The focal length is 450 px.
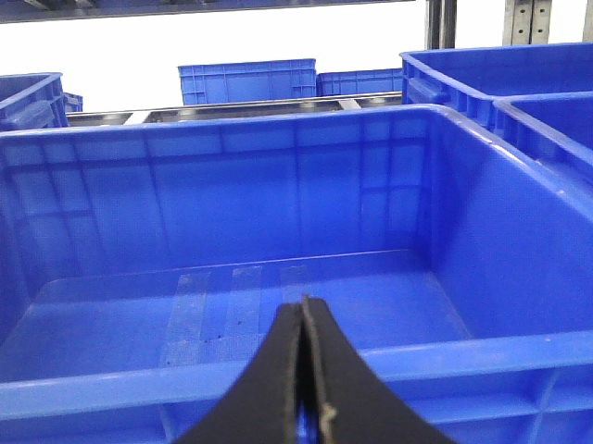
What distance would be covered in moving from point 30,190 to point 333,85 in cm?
122.6

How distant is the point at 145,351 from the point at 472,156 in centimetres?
30.3

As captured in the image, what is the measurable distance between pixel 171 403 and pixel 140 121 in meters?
0.849

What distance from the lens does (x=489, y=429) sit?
18.4cm

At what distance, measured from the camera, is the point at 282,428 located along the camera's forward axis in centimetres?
6.4

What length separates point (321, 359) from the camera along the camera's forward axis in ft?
0.279

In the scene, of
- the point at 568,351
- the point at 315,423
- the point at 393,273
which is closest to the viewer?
the point at 315,423

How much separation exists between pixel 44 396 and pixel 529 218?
0.268 meters

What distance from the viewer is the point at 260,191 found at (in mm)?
438

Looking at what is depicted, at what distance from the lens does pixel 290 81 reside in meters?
1.267

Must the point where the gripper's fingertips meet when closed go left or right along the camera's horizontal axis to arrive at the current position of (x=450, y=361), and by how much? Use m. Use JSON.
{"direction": "right", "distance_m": 0.048}

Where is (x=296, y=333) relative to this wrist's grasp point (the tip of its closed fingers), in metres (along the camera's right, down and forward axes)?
(-0.001, -0.006, -0.022)

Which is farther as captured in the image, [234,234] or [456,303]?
[234,234]

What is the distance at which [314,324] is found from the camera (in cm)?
9.8

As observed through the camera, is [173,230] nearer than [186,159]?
No

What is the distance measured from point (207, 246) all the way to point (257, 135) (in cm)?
12.8

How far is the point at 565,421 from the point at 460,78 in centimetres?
60.8

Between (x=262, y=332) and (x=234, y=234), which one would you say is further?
(x=234, y=234)

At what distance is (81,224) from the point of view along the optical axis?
43.9cm

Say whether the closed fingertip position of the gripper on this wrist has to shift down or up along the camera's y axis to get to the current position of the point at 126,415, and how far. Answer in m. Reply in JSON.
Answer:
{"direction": "down", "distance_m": 0.036}

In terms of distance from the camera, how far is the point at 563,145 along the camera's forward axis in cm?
32.6

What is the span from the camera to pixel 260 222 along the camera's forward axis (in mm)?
453

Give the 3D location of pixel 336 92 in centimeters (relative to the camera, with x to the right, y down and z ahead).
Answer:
(12.3, -40.2, 153.1)

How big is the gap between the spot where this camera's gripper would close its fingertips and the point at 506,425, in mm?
115

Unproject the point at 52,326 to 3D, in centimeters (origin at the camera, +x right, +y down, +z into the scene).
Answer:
(-21.9, 10.0, 40.4)

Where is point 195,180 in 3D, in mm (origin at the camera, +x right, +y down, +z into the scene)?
(-98, -30, 428)

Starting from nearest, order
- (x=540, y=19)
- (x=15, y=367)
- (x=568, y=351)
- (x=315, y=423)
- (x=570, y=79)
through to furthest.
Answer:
(x=315, y=423) → (x=568, y=351) → (x=15, y=367) → (x=570, y=79) → (x=540, y=19)
